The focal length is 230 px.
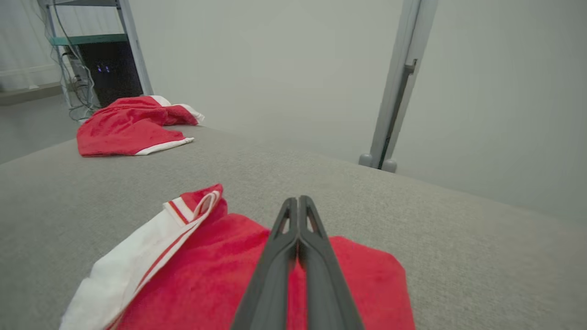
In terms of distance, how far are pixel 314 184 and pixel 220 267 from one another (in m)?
0.177

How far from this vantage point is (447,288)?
18.4 cm

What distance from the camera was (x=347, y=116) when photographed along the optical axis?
0.681m

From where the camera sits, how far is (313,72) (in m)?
0.664

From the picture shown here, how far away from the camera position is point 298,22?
2.023 ft

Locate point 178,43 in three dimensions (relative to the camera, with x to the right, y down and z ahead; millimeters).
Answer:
(-433, -535, 839)

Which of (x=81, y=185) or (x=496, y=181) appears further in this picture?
(x=496, y=181)

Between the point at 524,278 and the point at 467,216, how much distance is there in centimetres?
9.1

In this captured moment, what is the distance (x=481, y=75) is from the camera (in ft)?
1.598

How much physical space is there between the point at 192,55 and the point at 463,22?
0.841 m

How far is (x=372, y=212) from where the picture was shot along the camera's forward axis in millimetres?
261

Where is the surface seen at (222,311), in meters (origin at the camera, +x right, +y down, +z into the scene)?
(-0.042, 0.076, 0.134)

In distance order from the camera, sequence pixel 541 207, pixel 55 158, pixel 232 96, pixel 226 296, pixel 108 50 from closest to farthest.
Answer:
1. pixel 226 296
2. pixel 55 158
3. pixel 541 207
4. pixel 232 96
5. pixel 108 50

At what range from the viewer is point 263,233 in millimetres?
194

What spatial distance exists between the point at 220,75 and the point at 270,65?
223 mm

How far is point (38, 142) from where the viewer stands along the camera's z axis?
1.403 m

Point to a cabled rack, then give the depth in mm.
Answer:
(106, 59), 1843 mm

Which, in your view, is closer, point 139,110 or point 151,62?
point 139,110
